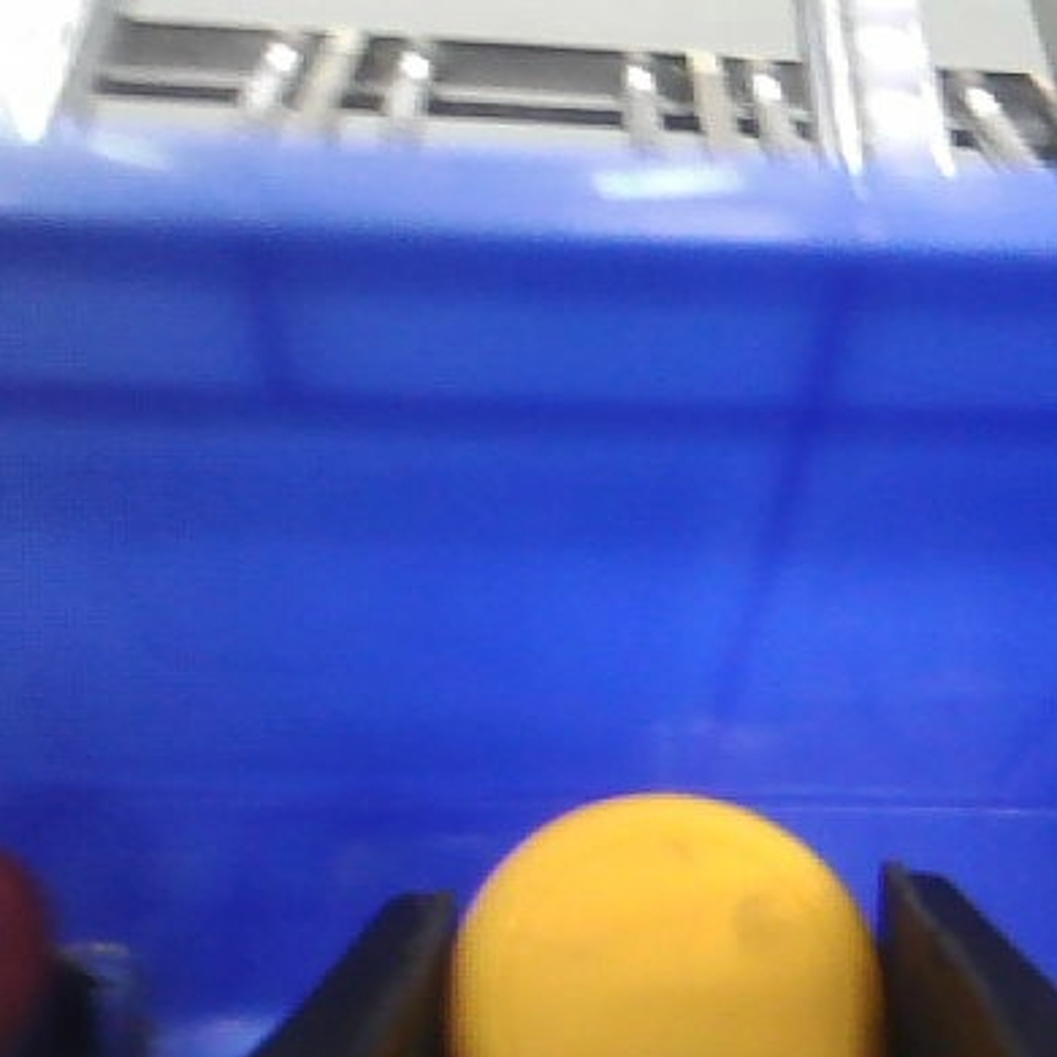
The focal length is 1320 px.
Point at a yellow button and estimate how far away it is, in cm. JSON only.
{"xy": [670, 1017], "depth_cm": 10.0}
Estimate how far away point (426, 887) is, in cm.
26.0
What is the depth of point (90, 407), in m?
0.168
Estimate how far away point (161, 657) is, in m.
0.218
